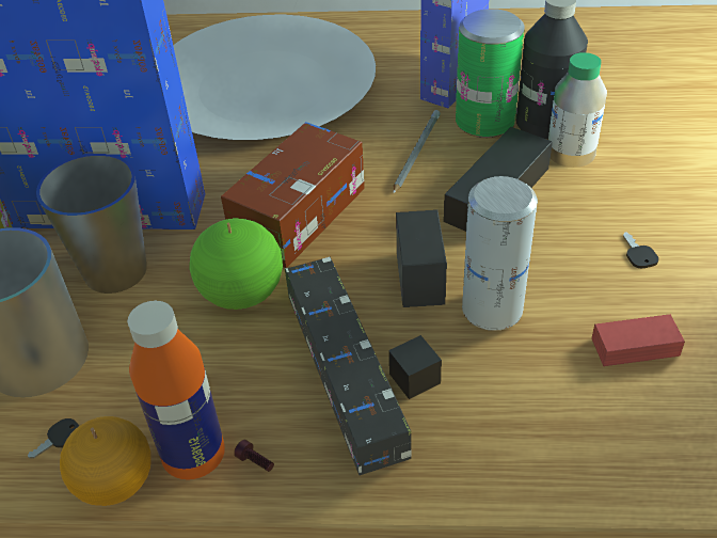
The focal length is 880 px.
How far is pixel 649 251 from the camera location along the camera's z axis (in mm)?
814

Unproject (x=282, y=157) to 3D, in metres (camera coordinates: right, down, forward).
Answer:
(-0.074, -0.108, 0.847)

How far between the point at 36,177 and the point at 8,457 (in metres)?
0.277

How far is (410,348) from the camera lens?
709mm

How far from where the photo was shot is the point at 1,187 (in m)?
0.844

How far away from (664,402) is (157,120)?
1.610 feet

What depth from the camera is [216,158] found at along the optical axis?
95.0 centimetres

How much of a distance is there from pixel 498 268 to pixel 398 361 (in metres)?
0.109

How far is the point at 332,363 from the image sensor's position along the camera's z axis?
0.692 meters

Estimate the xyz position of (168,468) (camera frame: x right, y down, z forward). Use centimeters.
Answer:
(-14.4, 15.1, 66.5)

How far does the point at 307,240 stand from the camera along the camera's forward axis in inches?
33.04

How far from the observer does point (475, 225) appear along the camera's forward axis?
0.684 metres

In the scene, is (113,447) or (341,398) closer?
(113,447)

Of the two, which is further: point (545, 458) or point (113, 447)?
point (545, 458)

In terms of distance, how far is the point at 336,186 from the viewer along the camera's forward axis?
0.848m

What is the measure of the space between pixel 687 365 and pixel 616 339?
2.50 inches

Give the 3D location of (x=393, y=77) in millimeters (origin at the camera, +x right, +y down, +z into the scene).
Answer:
(41, -229, 1048)

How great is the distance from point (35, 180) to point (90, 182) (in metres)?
0.072

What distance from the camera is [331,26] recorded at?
1097 mm

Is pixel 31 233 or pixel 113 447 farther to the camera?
pixel 31 233

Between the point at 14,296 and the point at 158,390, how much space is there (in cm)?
15.3
